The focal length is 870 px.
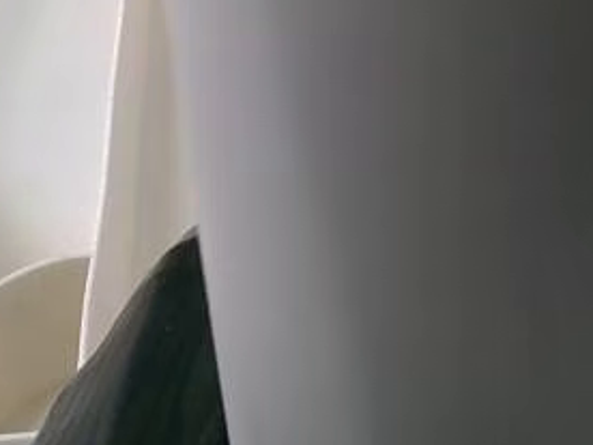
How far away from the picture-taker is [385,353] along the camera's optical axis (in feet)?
0.188

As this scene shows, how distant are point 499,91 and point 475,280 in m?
0.012

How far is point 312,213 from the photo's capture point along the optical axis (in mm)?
55

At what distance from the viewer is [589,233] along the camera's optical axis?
0.164 feet

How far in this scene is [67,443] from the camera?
64 mm

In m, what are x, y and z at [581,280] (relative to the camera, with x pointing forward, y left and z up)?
(0.052, -0.017, -0.003)

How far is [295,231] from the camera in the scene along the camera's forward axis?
0.186 ft

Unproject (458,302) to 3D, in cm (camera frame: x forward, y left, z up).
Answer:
(5.4, -1.0, -0.5)

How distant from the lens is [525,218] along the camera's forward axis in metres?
0.050

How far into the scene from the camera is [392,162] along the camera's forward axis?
51mm

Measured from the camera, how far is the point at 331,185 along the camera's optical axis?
0.053m

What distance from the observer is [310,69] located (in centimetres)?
5.0

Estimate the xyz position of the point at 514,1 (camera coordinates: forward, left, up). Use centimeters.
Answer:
(4.4, -1.1, 1.2)

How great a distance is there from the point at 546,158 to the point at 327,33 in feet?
0.047
